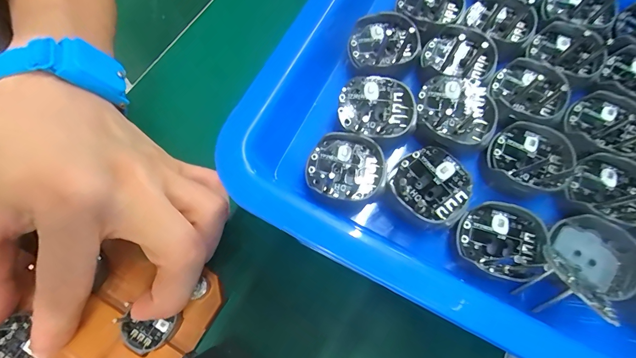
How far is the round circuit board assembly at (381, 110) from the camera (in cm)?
12.4
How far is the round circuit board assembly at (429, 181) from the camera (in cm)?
11.5
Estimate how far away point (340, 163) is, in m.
0.115
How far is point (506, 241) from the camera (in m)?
0.109
